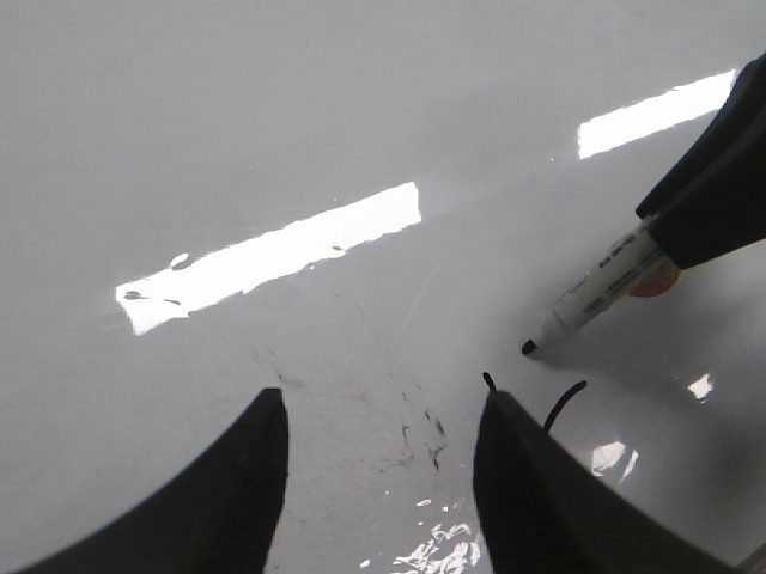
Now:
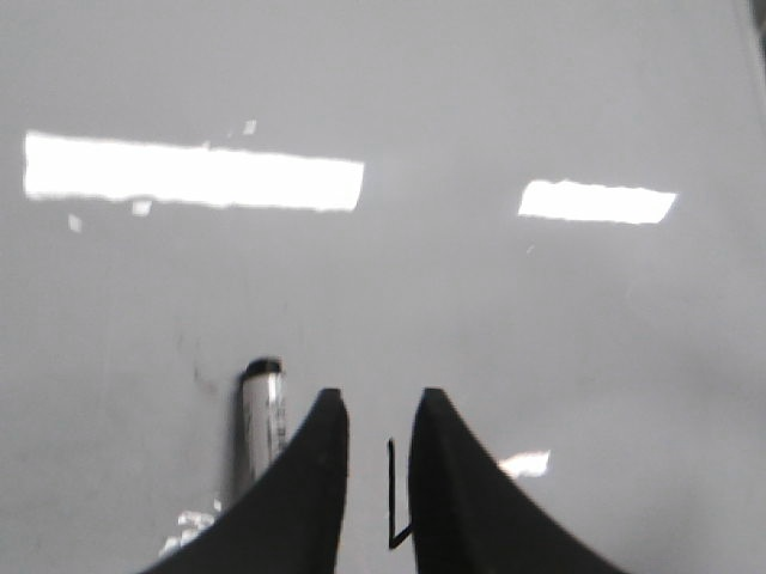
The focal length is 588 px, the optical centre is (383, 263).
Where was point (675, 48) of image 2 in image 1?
out of view
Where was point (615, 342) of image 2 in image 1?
hidden
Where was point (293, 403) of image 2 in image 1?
[381, 374]
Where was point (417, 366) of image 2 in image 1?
[486, 302]
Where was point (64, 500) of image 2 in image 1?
hidden
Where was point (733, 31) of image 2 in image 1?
out of view
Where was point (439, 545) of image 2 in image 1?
on the gripper
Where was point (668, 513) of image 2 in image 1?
out of view
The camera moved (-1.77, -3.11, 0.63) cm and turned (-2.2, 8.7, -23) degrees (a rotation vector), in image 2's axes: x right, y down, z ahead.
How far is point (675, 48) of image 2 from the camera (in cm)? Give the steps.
Same point in image 1: out of view, so can't triangulate
Estimated depth ≈ 46.4 cm
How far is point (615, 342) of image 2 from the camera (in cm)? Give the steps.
Same point in image 1: hidden, so can't triangulate
Estimated depth ≈ 35.2 cm
